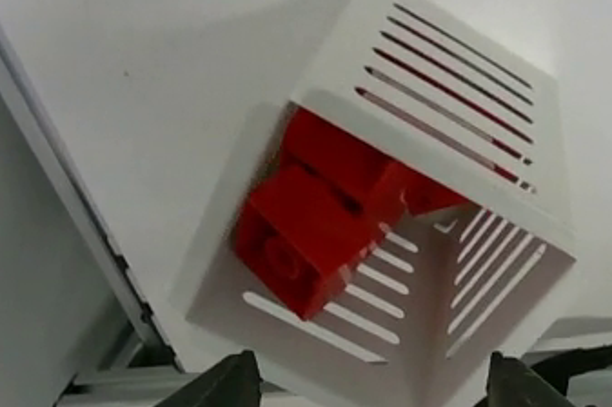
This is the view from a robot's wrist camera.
What's the remaining forward stroke to the white basket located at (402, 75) in inches? Leave out the unit. 3.0
Looking at the image, how far left or right of the fingertips is the white basket in inches? 0.3 to the right
